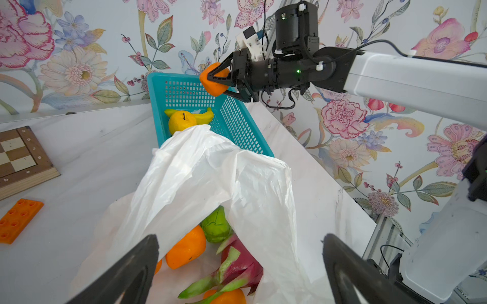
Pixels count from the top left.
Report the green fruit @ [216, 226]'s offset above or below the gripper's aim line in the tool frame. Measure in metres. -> down 0.188 m
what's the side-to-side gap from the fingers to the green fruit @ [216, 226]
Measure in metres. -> left 0.045 m
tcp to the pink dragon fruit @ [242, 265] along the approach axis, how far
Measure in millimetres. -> 107 mm
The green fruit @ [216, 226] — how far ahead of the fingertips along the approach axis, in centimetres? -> 17.2 cm
